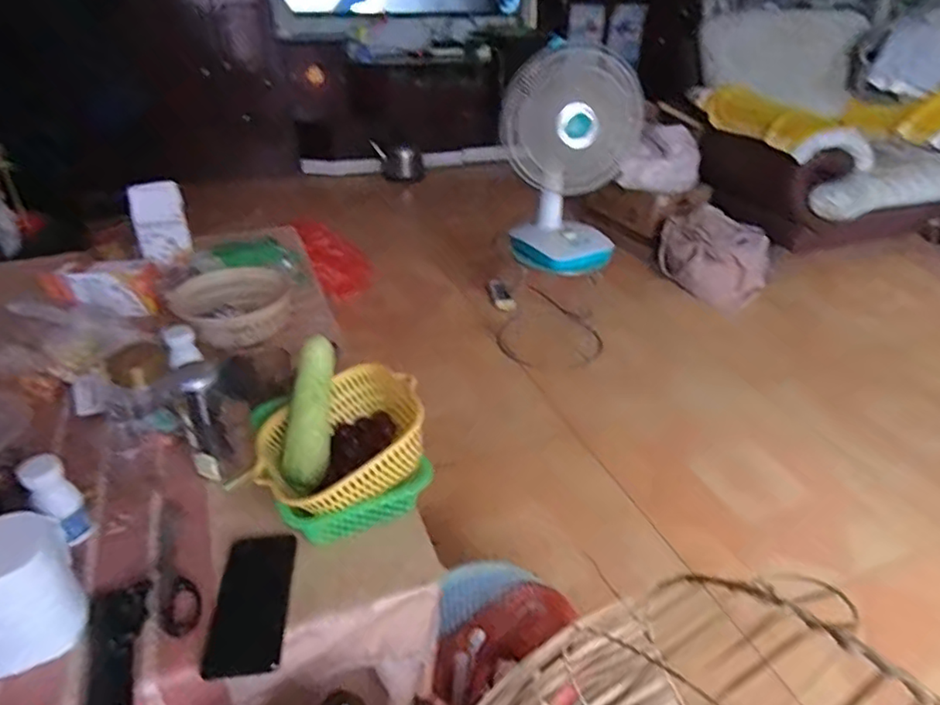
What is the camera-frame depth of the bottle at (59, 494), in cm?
69.5
